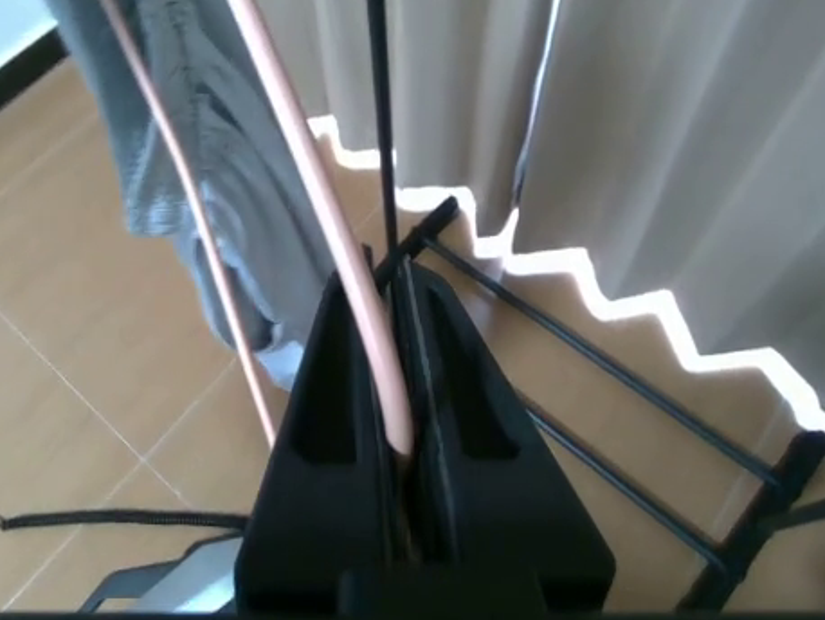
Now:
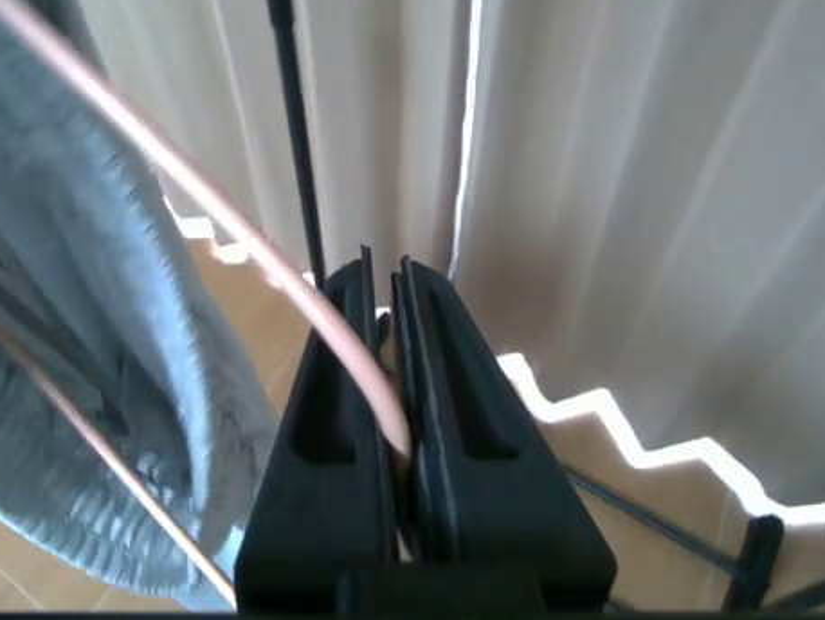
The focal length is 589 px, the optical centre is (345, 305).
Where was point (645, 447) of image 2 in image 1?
[701, 352]
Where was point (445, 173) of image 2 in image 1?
[526, 47]
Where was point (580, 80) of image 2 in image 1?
out of view
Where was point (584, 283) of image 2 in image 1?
[661, 177]
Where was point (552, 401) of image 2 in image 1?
[610, 298]
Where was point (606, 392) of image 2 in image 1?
[669, 294]
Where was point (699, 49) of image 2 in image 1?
out of view
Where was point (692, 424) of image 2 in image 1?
[755, 333]
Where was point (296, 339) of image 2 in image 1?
[358, 217]
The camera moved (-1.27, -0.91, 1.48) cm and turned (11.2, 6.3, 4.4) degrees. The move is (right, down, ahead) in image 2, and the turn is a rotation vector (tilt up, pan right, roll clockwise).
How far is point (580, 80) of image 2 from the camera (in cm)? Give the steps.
Match in image 1: out of view, so can't triangulate
Estimated depth ≈ 59.8 cm
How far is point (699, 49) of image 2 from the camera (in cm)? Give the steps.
Match in image 1: out of view, so can't triangulate
Estimated depth ≈ 53.5 cm
